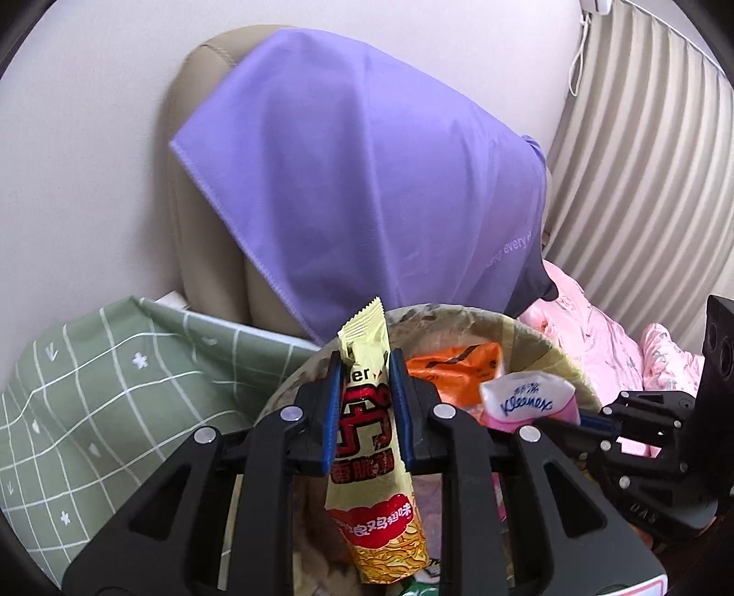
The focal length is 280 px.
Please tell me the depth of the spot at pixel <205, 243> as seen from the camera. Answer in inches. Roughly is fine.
8
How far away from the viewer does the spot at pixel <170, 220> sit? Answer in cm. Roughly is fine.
21
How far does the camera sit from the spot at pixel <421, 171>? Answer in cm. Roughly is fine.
22
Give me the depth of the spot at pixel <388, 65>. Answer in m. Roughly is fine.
0.20
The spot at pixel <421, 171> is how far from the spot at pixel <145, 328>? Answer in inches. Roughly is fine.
11
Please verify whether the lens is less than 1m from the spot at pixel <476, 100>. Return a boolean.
true
